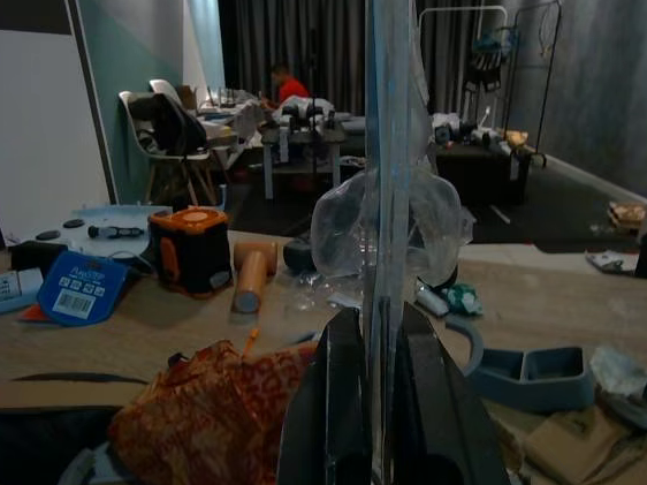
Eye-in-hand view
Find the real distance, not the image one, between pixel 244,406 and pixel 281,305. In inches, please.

10.0 inches

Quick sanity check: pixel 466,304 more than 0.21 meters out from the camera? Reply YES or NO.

YES

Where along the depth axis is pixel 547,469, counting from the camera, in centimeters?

30.2 centimeters

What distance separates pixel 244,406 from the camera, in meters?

0.256 meters

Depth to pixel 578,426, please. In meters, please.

0.331 meters

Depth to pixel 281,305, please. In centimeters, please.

51.0 centimeters

